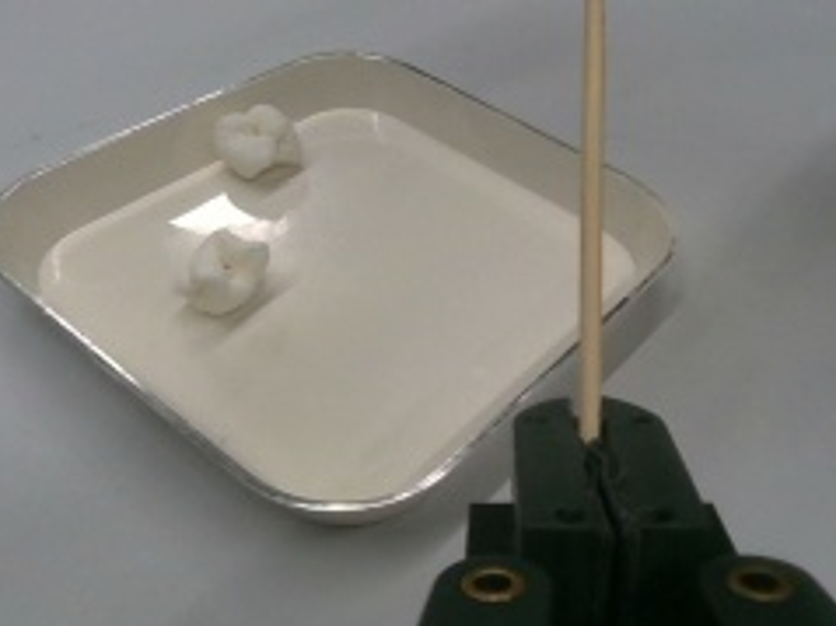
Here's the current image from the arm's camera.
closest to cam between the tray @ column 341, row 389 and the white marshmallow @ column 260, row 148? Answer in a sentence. The tray @ column 341, row 389 and the white marshmallow @ column 260, row 148 differ in depth, and the closer of them is the tray.
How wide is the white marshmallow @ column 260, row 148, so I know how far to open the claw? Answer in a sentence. Edge to edge, the white marshmallow @ column 260, row 148 spans 0.9 inches.
